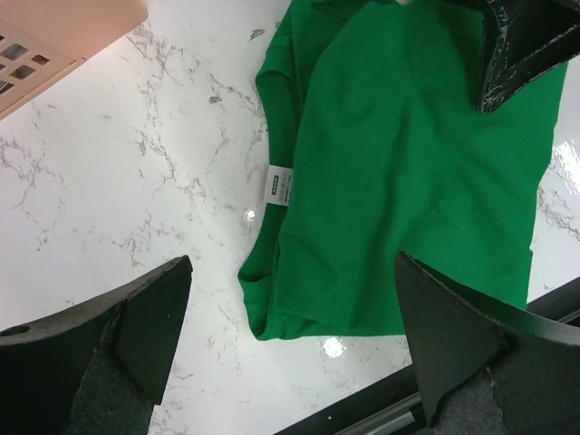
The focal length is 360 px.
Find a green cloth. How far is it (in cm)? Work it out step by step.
Position in the image: (367, 85)
Opposite edges: (270, 162), (536, 186)
Span in the image = √((536 − 270)² + (186 − 162)²) = 267 px
Physical span ≈ 20.8 cm
Depth = focal length × physical span / span in the image = 360 × 20.8 / 267 = 28.0 cm
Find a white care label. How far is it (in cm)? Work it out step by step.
Position in the image: (278, 180)
Opposite edges: (275, 204), (282, 166)
Span in the image = √((282 − 275)² + (204 − 166)²) = 39 px
Physical span ≈ 3.1 cm
Depth = focal length × physical span / span in the image = 360 × 3.1 / 39 = 28.6 cm
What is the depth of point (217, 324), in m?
0.310
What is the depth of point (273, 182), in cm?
29.5
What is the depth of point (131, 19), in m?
0.275
